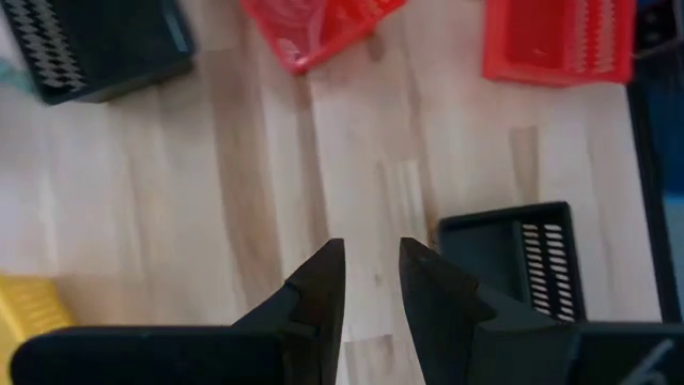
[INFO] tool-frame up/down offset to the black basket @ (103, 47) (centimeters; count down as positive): -7.4
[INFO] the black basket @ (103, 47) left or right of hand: left
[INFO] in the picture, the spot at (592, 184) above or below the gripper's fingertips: above
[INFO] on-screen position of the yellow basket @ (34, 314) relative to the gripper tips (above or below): below
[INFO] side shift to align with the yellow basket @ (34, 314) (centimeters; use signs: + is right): -22.5
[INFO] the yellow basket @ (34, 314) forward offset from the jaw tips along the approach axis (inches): 3.8
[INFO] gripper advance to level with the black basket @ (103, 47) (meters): 0.217
